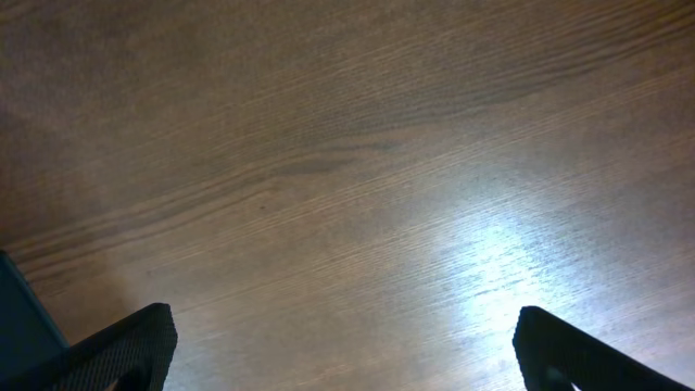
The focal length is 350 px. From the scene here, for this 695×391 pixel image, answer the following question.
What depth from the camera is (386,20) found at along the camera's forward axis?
256 mm

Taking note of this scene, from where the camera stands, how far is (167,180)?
0.903 ft

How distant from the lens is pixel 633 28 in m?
0.266

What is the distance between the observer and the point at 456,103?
0.895ft

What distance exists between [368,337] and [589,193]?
22.8cm

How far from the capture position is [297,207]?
0.938ft

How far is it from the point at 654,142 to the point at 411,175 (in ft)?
0.673

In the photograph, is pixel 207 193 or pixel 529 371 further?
pixel 207 193

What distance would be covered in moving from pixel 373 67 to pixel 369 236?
133mm

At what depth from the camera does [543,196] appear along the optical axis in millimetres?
295

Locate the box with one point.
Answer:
[20,315]

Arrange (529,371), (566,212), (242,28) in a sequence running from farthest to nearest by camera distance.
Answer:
(566,212) → (242,28) → (529,371)

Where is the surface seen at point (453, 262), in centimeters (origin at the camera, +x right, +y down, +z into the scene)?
(9.5, 5.9, 30.5)

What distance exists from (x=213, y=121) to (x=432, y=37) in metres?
0.176

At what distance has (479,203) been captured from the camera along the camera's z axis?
0.294 meters

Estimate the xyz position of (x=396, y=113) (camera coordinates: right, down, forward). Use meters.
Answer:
(0.041, -0.062, 0.272)

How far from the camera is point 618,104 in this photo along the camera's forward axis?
28.0 centimetres

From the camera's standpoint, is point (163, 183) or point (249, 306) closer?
point (163, 183)
